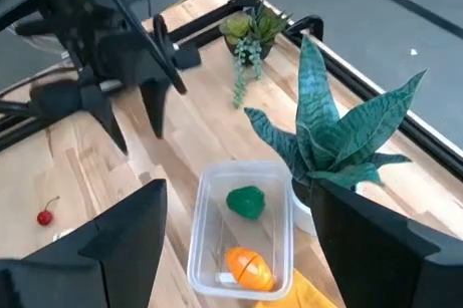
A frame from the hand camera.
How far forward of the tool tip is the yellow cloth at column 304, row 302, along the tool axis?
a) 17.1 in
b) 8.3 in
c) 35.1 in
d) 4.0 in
b)
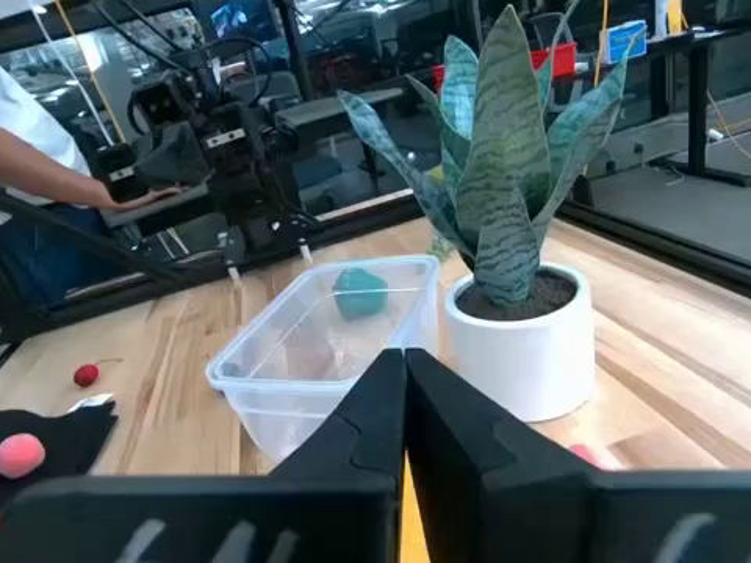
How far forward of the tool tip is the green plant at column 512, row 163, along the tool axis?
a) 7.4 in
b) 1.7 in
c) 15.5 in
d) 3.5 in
a)
